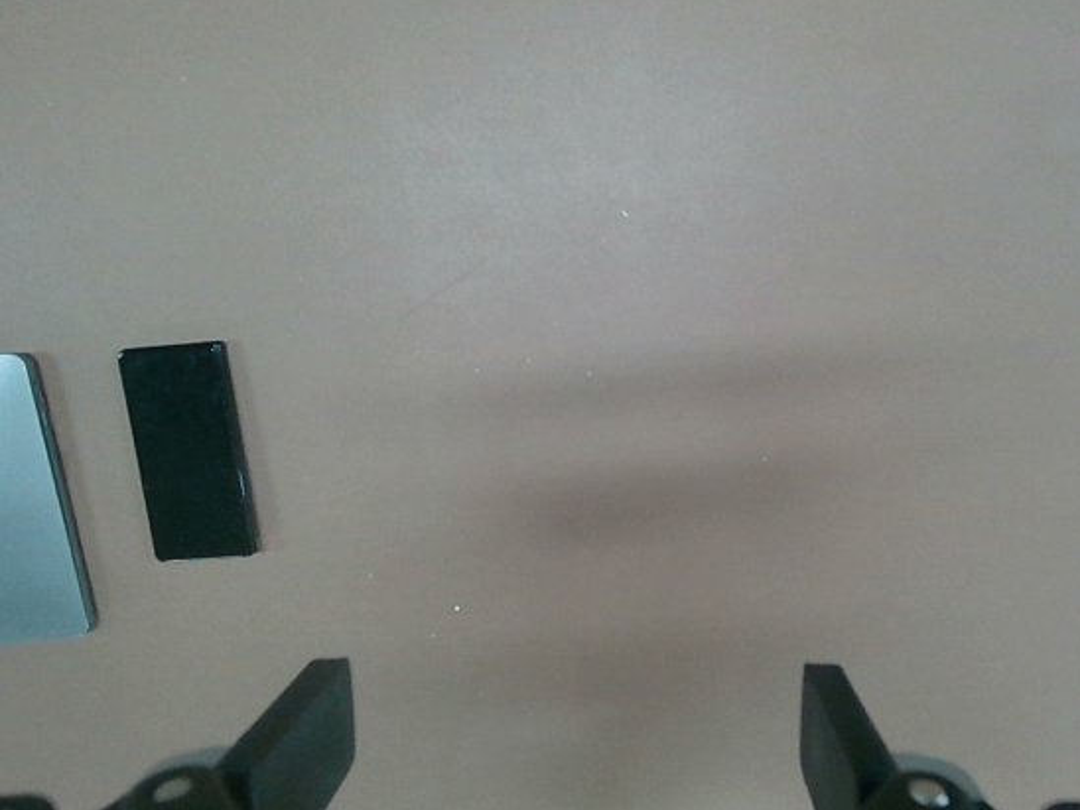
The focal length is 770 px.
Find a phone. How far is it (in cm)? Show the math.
Position in the image: (178, 385)
Endpoints: (171, 345), (207, 557)
Size in pixels = √((207 − 171)² + (557 − 345)²) = 215 px
Physical size ≈ 15.6 cm
Depth = focal length × physical size ÷ size in pixels = 770 × 15.6 ÷ 215 = 55.9 cm
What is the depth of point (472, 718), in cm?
59.1
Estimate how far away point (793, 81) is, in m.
0.51
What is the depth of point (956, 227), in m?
0.54
